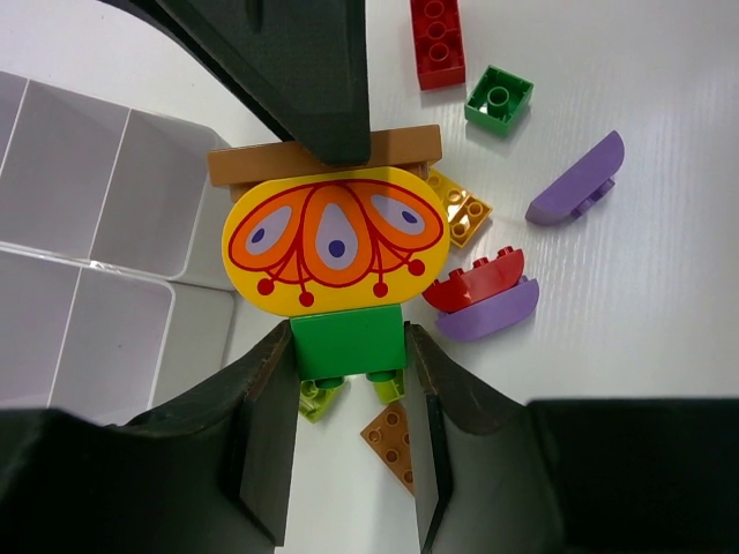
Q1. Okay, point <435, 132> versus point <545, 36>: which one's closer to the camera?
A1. Point <435, 132>

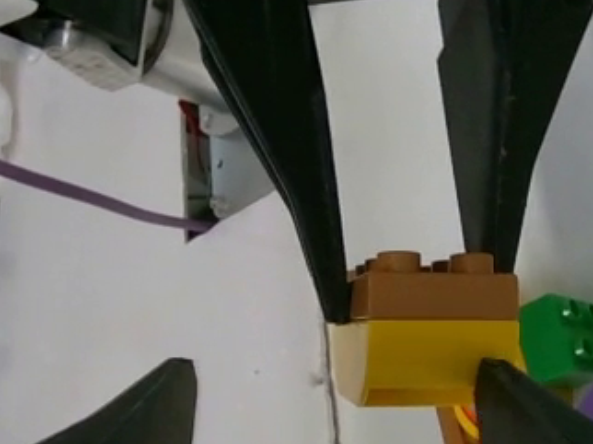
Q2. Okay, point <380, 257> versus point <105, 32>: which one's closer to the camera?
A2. Point <380, 257>

